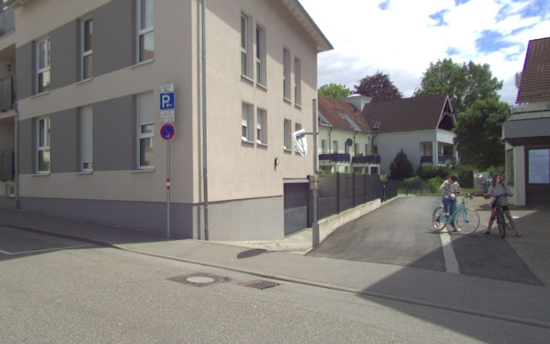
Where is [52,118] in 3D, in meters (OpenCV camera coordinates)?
(-7.89, -1.83, 15.08)

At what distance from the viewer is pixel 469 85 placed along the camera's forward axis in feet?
223

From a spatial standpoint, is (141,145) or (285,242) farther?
(285,242)

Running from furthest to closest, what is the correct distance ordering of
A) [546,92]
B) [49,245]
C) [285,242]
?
1. [546,92]
2. [285,242]
3. [49,245]

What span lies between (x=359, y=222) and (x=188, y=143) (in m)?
5.47

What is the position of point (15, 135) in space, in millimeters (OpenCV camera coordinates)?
(-12037, -1631, 19595)

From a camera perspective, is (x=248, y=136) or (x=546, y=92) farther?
(x=546, y=92)

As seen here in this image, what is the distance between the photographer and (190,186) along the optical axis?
10.7 metres

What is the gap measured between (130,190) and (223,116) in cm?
334

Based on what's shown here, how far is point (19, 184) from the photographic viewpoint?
16.7m

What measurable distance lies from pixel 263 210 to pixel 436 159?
41427 mm

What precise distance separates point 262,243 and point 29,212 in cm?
929

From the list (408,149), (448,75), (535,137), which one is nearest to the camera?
(535,137)

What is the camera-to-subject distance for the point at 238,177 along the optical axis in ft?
43.9

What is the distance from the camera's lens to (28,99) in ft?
53.4

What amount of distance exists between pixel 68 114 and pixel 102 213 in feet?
12.3

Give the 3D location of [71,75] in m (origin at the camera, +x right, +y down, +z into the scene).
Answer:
(-6.82, -3.13, 14.32)

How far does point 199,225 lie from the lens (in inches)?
433

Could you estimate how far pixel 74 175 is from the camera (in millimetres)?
14148

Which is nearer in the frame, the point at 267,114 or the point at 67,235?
the point at 67,235

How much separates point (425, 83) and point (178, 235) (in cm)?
6859

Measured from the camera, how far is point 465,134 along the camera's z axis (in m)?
45.6

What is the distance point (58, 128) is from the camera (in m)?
14.9
